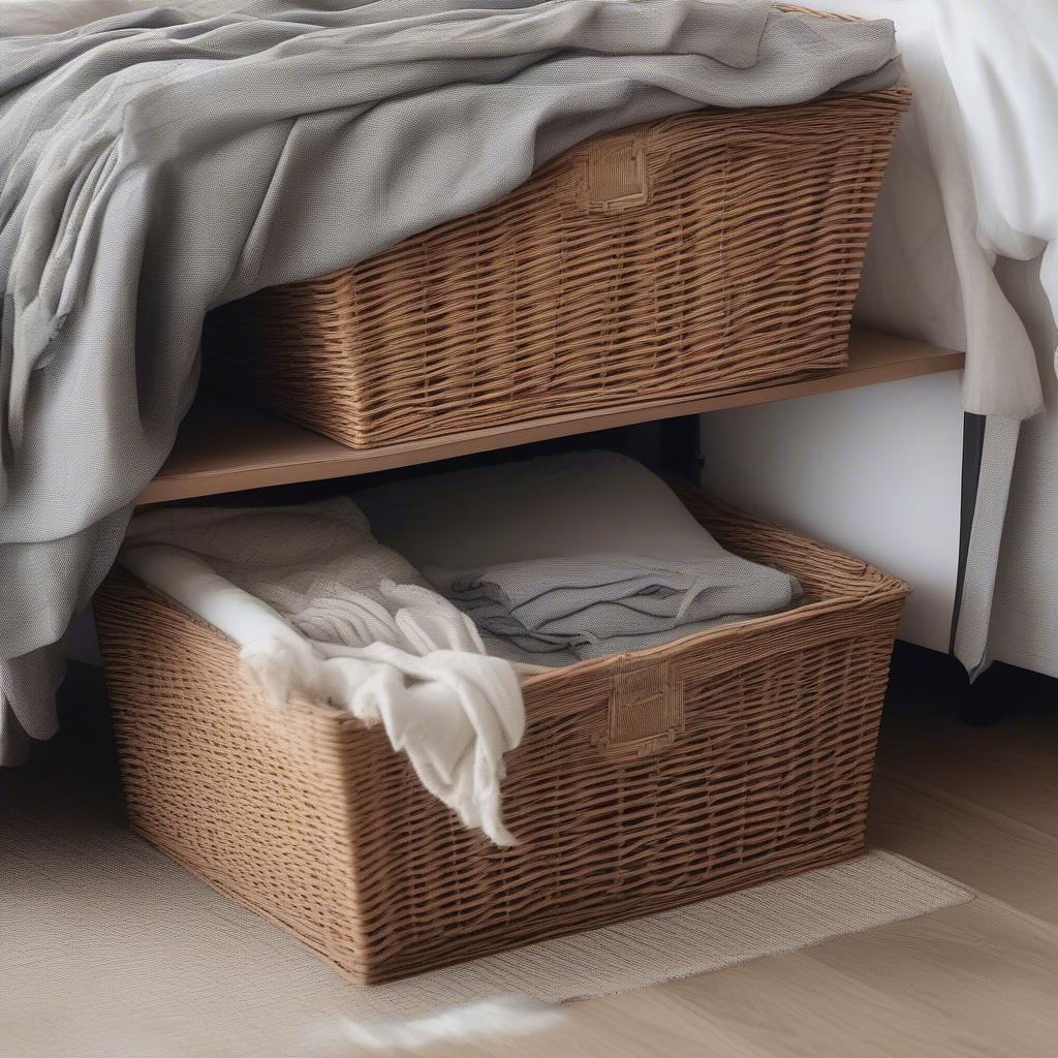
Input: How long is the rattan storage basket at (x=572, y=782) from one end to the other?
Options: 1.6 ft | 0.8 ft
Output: 1.6 ft
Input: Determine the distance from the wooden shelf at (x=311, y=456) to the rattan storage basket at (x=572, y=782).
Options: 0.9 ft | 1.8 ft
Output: 0.9 ft
